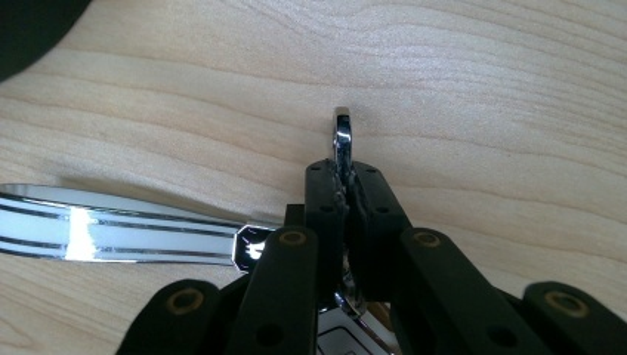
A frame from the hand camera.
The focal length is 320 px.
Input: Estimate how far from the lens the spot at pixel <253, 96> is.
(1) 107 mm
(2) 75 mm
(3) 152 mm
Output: 1
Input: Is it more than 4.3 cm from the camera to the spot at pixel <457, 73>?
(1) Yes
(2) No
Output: 1
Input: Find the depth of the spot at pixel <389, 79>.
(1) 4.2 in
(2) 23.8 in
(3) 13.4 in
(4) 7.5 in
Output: 1
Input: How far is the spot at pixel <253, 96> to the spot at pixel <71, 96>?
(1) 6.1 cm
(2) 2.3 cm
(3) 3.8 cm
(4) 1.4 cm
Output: 1
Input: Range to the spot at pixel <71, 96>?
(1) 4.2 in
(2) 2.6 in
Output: 1
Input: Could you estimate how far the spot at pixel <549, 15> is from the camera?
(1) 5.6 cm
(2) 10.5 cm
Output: 2
